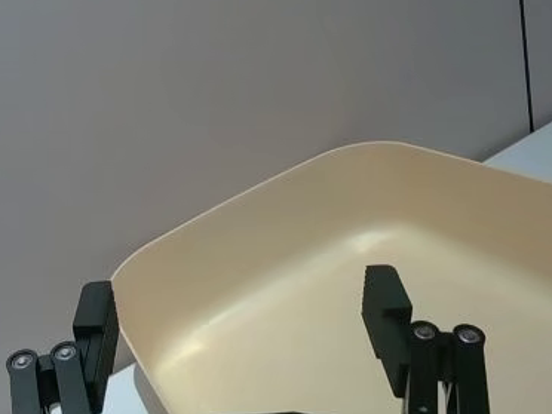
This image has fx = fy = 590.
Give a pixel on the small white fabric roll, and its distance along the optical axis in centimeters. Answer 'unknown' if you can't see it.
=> unknown
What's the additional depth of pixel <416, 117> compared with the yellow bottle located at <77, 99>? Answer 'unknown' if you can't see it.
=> unknown
